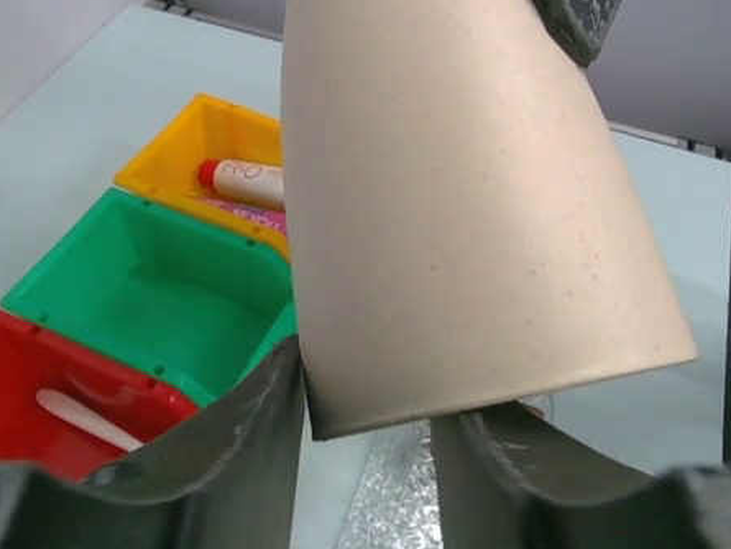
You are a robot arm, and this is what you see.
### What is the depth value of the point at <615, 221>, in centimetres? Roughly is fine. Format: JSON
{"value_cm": 11}

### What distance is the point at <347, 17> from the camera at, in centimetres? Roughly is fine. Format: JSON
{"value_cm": 13}

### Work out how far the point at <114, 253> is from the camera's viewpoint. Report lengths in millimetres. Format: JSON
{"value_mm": 502}

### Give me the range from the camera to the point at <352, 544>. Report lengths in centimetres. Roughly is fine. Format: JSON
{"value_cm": 42}

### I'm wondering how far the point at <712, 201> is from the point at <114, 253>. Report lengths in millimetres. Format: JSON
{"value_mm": 543}

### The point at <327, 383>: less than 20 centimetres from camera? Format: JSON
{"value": true}

